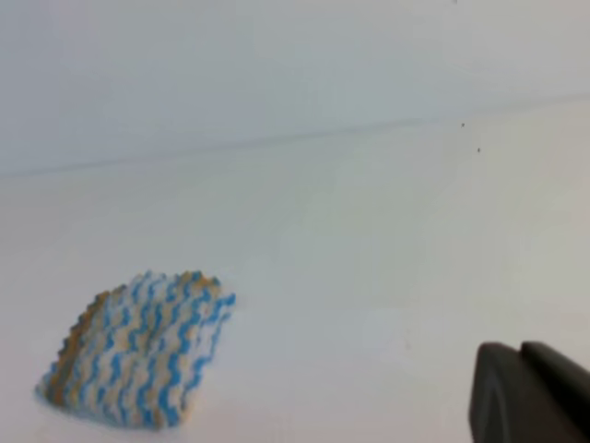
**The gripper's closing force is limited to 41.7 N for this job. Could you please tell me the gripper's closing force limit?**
41.7 N

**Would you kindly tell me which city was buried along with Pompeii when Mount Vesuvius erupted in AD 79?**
Herculaneum was also buried by the eruption of Mount Vesuvius in AD 79.

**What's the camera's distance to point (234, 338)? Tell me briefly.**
The picture puts point (234, 338) at a depth of 350mm.

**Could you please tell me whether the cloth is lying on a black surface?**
No, the surface is white.

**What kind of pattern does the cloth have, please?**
Wavy stripes

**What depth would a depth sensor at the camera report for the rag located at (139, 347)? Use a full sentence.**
The distance from the camera to the rag located at (139, 347) is 329mm.

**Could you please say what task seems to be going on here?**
The gripper seems to be about to handle a cloth lying on a flat surface.

